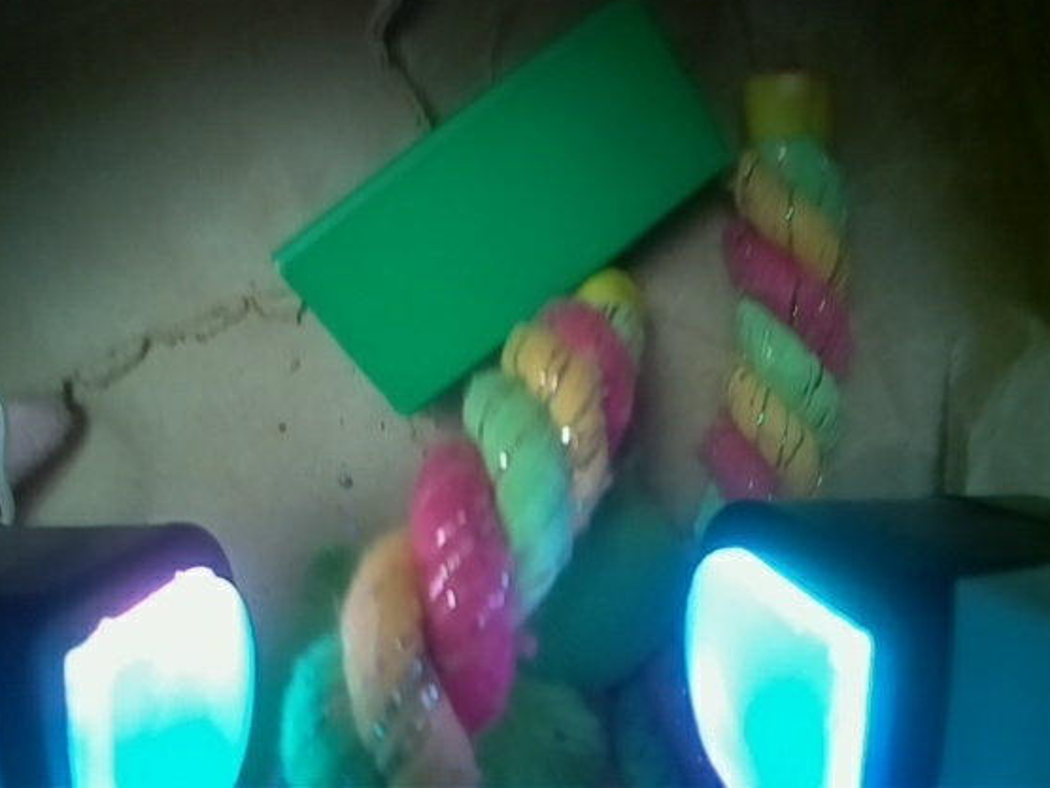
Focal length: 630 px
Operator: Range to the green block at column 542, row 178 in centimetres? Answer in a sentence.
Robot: It's 8.5 cm away.
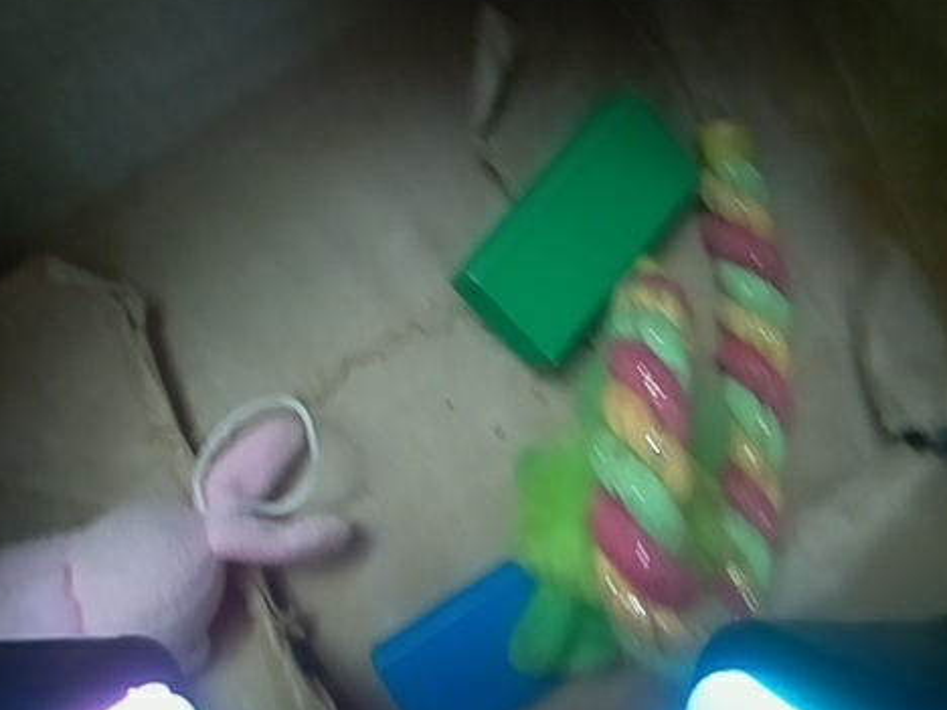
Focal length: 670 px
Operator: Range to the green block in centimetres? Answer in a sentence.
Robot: It's 15.5 cm away.
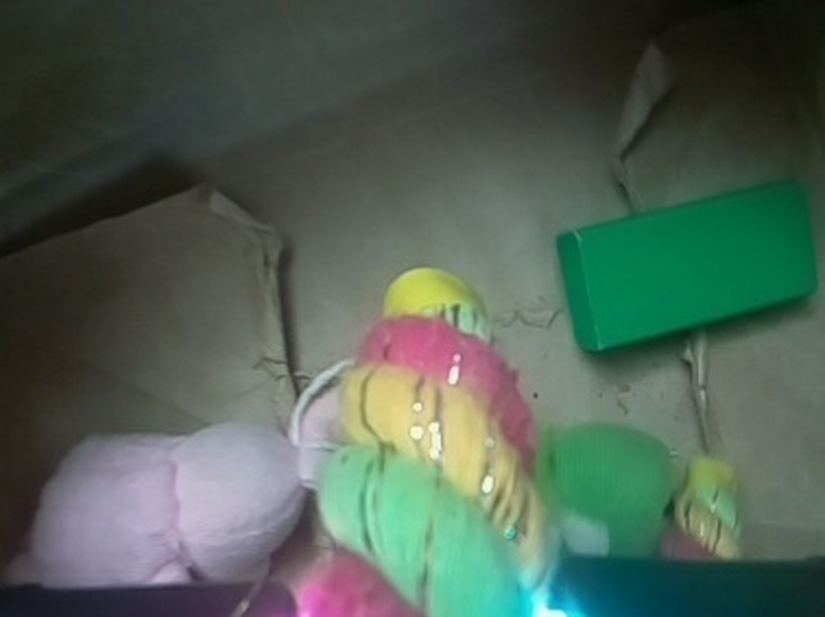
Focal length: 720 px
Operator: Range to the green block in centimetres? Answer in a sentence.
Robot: It's 17.5 cm away.
